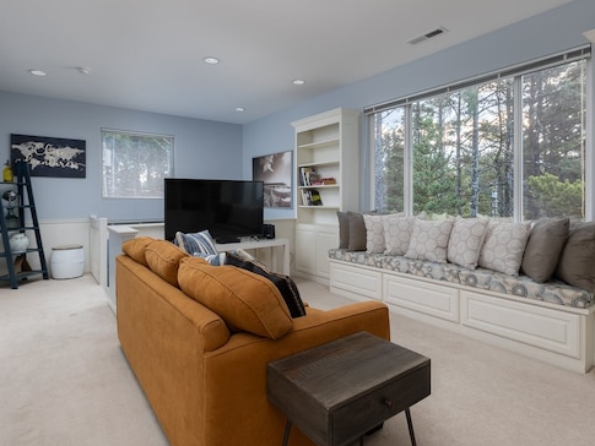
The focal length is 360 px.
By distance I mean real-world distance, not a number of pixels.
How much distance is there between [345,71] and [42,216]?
14.9 feet

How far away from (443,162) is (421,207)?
534mm

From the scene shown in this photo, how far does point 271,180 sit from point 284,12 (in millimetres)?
3395

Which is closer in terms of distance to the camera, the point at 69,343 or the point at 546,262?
the point at 546,262

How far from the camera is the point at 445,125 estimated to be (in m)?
3.58

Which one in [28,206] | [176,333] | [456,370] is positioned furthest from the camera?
[28,206]

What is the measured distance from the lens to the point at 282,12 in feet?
9.13

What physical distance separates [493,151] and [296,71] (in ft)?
7.49

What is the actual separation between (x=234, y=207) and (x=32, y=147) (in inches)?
119

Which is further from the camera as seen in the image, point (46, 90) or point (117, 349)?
point (46, 90)

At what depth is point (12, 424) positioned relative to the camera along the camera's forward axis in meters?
1.86

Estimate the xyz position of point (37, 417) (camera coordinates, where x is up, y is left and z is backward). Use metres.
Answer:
(-0.97, 1.30, -1.92)

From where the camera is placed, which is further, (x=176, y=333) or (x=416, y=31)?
(x=416, y=31)

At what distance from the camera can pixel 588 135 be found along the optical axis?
2566 millimetres

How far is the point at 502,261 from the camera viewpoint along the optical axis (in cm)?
271

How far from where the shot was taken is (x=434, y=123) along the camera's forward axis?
145 inches

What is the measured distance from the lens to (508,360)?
2441 millimetres

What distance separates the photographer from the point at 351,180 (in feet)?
14.3

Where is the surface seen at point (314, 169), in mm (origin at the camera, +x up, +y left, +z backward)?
(763, -255, -5060)

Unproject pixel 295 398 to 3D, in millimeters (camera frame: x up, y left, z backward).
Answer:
(-560, 4, -1175)

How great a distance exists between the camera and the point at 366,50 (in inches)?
137

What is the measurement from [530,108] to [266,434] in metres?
3.15

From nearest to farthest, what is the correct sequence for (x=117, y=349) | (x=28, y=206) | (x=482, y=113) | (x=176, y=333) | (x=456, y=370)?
(x=176, y=333) < (x=456, y=370) < (x=117, y=349) < (x=482, y=113) < (x=28, y=206)
